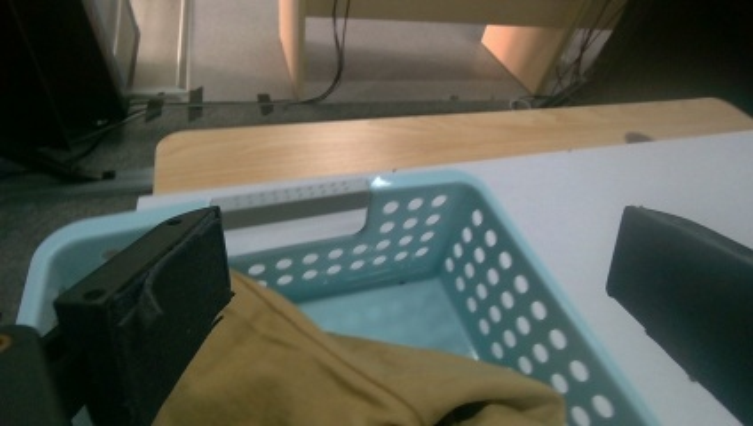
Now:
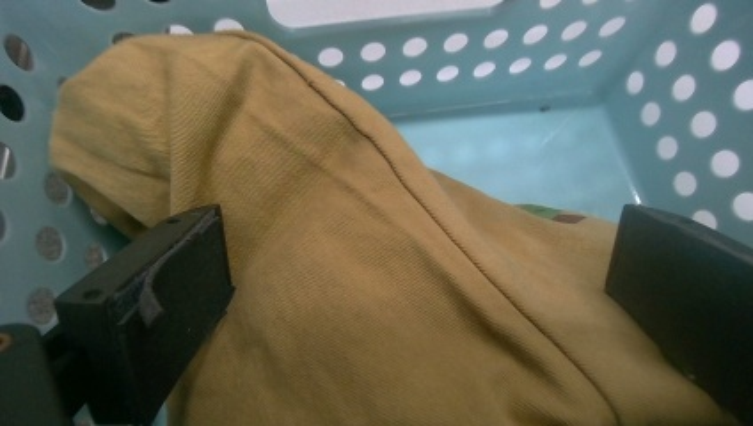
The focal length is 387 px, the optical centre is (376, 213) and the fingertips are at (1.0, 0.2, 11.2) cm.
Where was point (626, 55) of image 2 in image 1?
[441, 249]
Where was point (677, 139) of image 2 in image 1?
[474, 299]
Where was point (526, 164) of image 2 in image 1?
[394, 320]
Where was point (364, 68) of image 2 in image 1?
[279, 272]
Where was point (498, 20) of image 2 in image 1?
[358, 240]
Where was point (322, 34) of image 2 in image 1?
[251, 258]
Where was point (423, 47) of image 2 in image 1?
[316, 257]
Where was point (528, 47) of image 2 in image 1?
[381, 250]
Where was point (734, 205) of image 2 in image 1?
[504, 338]
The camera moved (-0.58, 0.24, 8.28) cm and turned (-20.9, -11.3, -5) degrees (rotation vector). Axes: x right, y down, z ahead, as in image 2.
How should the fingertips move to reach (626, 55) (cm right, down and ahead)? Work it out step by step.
In image 1: (441, 249)
Lens distortion: small
With the camera's turn undone = (441, 249) rotated by (20.9, 11.3, 5) degrees = (530, 113)
Parallax in x = 530 - 626 = -96 px
Pixels from centre = 530 - 376 = 154 px
Depth = (focal length * move right - pixels from centre * move ahead) / parallax = (387 * (-0.58) - 154 * 8.28) / (-96) = (-224.46 - 1275.12) / (-96) = -1499.58 / (-96) = 15.6 cm
Right of the camera = (x - centre x) * depth / focal length = (626 - 376) * 15.6 / 387 = 10.1 cm
Down from the camera = (y - centre y) * depth / focal length = (55 - 213) * 15.6 / 387 = -6.4 cm
From the fingertips = (right, down, depth) - fingertips = (10.1, -6.4, 15.6) - (1.0, 0.2, 11.2) = (9.1, -6.6, 4.4) cm
Is that point where the fingertips would close? no
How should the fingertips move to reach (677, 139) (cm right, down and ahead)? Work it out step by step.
In image 1: (474, 299)
Lens distortion: small
With the camera's turn undone = (474, 299) rotated by (20.9, 11.3, 5) degrees = (556, 169)
Parallax in x = 556 - 677 = -121 px
Pixels from centre = 556 - 376 = 180 px
Depth = (focal length * move right - pixels from centre * move ahead) / parallax = (387 * (-0.58) - 180 * 8.28) / (-121) = (-224.46 - 1490.4) / (-121) = -1714.86 / (-121) = 14.2 cm
Right of the camera = (x - centre x) * depth / focal length = (677 - 376) * 14.2 / 387 = 11.0 cm
Down from the camera = (y - centre y) * depth / focal length = (139 - 213) * 14.2 / 387 = -2.7 cm
From the fingertips = (right, down, depth) - fingertips = (11.0, -2.7, 14.2) - (1.0, 0.2, 11.2) = (10.0, -2.9, 3.0) cm
Is that point where the fingertips would close? no
